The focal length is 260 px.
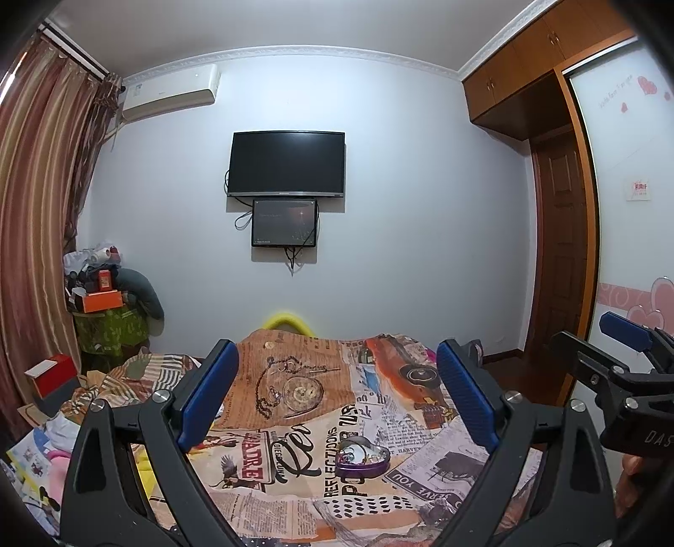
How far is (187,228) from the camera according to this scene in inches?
58.53

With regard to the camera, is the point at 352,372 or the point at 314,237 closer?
the point at 352,372

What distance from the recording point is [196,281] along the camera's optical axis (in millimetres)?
1525

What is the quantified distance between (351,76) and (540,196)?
1833 mm

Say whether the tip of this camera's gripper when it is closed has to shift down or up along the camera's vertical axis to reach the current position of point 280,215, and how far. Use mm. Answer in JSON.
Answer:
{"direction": "up", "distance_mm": 366}

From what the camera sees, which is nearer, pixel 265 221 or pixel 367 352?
pixel 367 352

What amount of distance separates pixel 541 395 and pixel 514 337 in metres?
0.734

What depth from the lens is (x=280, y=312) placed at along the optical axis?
1624 mm

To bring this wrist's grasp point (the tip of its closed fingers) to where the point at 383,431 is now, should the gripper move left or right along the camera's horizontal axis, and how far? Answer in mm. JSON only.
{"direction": "right", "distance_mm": 99}

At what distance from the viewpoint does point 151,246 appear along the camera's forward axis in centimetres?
145.1

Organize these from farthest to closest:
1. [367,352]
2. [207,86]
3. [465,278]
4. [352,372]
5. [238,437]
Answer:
1. [465,278]
2. [207,86]
3. [367,352]
4. [352,372]
5. [238,437]

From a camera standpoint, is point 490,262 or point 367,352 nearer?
point 367,352

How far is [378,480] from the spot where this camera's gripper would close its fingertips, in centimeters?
38.8

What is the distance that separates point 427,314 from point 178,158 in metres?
2.100

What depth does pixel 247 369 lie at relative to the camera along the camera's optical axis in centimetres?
76.6

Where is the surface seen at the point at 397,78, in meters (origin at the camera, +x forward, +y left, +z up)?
(1.569, -0.471, 1.508)

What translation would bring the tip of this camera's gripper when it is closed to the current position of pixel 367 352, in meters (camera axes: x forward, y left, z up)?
(0.865, -0.122, -0.292)

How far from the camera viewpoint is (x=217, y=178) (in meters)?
1.488

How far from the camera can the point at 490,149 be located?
171.9 cm

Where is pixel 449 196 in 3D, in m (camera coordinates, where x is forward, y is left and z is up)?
(1.702, -0.814, 0.541)

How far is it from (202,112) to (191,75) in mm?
341

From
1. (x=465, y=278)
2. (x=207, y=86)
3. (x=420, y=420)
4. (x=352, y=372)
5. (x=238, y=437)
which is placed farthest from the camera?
(x=465, y=278)

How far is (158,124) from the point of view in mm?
1370

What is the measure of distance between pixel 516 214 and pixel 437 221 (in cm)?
85.3

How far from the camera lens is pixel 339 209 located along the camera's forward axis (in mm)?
1612

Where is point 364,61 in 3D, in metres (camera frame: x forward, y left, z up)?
(1.523, -0.211, 1.641)

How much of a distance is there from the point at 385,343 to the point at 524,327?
175.3 cm
